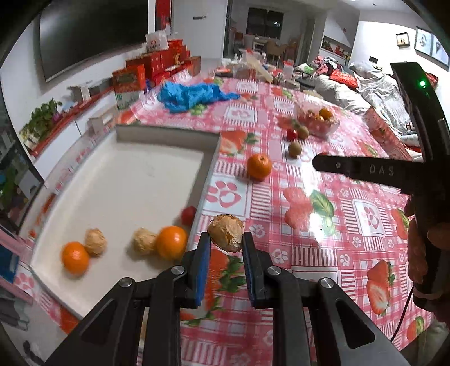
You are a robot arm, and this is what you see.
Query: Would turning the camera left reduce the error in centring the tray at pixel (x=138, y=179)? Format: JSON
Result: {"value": "yes"}
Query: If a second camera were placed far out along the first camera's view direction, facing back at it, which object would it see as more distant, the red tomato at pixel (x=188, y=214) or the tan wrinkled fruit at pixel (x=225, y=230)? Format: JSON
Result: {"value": "the tan wrinkled fruit"}
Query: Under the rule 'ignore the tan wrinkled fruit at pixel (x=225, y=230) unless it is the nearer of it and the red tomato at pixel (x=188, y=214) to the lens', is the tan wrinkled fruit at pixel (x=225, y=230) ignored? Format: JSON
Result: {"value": "no"}
